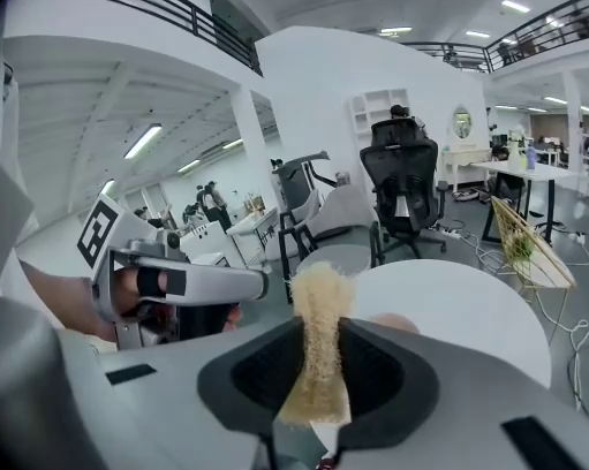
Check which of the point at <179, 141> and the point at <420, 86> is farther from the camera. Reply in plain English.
The point at <179, 141> is deeper.

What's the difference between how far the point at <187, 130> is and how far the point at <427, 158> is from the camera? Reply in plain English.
The point at <187, 130> is 2.59 m farther back.

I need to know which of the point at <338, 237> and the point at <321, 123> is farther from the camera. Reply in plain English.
The point at <321, 123> lies farther out.

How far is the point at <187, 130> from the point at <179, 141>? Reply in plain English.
I'd say 0.66 m.

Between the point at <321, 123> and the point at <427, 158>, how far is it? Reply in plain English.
Around 2.45 m.

